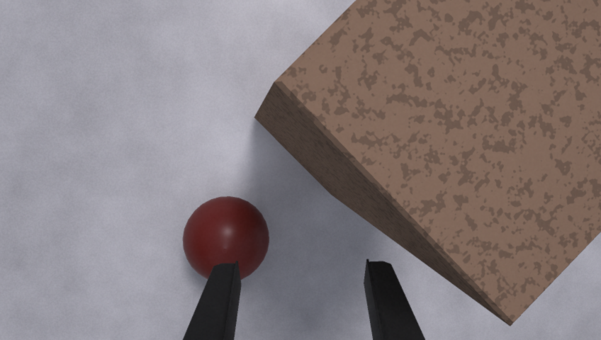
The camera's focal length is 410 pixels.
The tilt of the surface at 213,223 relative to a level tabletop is 37 deg.
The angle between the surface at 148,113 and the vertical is 90 deg.
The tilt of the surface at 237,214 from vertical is 39 deg.
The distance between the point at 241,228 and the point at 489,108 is 14 centimetres.
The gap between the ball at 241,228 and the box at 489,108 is 3 centimetres.
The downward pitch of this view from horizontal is 81 deg.
